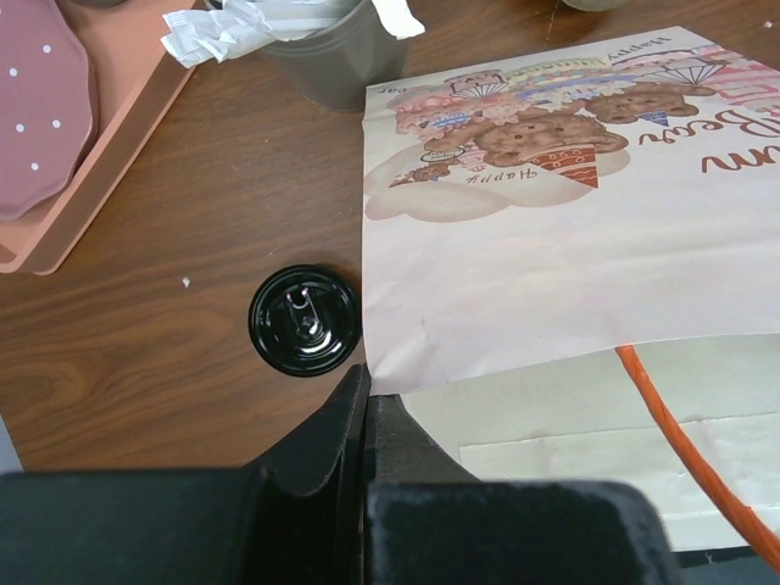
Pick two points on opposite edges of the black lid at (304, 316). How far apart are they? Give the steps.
True size ~ 8.9 cm
Endpoints: (304, 265), (304, 375)
Apparent size = 375 - 265 = 110 px
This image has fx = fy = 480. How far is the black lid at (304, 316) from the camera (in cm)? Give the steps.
Distance from the camera = focal length * true size / apparent size = 480 * 8.9 / 110 = 38.8 cm
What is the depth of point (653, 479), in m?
0.412
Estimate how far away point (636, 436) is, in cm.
41.0
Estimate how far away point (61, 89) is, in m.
0.366
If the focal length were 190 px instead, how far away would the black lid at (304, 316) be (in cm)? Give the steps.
Distance from the camera = focal length * true size / apparent size = 190 * 8.9 / 110 = 15.4 cm
